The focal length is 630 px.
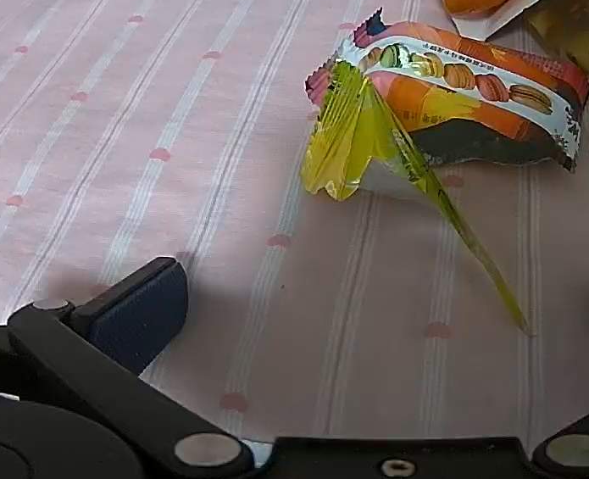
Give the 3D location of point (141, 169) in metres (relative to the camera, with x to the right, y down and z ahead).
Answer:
(-0.048, -0.020, 0.192)

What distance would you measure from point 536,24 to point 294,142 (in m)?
0.092

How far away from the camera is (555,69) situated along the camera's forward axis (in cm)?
18.3

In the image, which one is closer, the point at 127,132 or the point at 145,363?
the point at 145,363

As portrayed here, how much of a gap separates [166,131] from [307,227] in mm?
62

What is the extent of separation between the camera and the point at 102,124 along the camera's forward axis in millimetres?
207

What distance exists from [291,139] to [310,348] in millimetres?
71

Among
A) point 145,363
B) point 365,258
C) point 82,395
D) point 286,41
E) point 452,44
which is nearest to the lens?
point 82,395

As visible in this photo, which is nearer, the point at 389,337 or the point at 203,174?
the point at 389,337

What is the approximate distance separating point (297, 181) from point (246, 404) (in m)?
0.069

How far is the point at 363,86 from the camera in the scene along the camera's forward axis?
155mm

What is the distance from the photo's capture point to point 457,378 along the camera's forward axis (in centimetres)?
14.2

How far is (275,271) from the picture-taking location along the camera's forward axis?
0.165 meters

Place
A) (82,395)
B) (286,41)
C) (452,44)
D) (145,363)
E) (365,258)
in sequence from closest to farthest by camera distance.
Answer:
(82,395) < (145,363) < (365,258) < (452,44) < (286,41)

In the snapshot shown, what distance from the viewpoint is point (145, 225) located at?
178 mm

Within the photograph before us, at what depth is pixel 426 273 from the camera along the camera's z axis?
15.9 cm

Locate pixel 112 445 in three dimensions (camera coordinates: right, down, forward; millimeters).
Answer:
(-20, 23, 65)

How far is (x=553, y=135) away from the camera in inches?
6.54

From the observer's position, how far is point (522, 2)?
0.186 meters

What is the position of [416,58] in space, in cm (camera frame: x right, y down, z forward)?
(3.6, -5.4, 18.0)

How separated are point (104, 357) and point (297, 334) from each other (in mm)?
73

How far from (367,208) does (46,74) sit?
0.139m

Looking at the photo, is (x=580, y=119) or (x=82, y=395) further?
(x=580, y=119)
